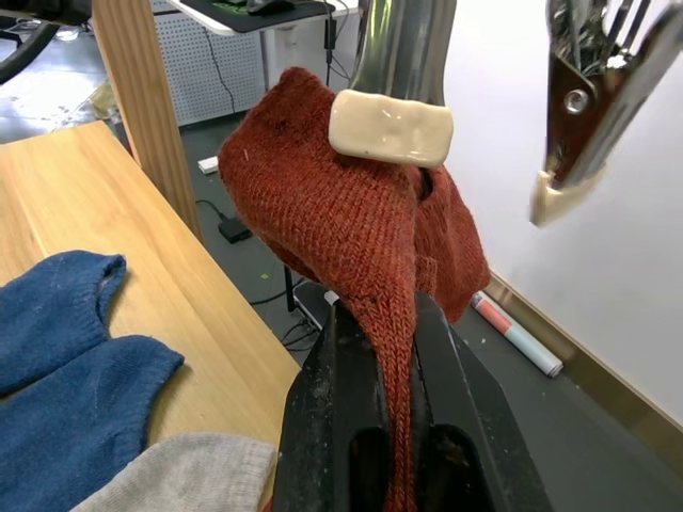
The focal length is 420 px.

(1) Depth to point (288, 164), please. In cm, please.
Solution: 9.3
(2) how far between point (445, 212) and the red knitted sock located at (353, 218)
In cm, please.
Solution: 6.3
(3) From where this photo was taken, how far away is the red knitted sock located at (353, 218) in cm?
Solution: 8.2
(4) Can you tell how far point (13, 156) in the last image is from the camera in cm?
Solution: 42.8
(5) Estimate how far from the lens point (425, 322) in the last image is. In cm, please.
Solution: 7.4
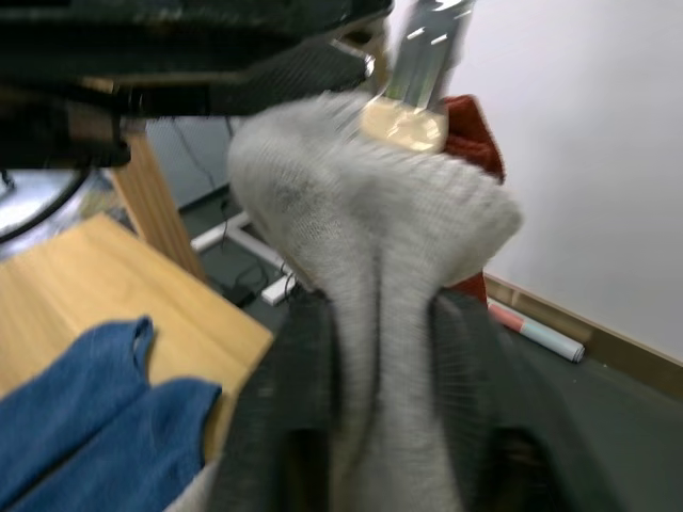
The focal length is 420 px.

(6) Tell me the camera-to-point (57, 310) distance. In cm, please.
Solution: 39.3
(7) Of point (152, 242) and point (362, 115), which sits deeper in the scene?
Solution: point (152, 242)
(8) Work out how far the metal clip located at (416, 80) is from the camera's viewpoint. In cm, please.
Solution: 10.6
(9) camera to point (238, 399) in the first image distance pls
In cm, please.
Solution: 24.2
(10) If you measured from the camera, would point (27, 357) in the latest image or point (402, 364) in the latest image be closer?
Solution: point (402, 364) in the latest image
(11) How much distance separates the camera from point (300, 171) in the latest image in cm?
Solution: 9.6
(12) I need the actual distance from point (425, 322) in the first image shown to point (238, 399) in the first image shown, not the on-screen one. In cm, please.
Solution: 19.8
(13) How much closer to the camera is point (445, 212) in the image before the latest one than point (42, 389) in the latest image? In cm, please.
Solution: 16.8
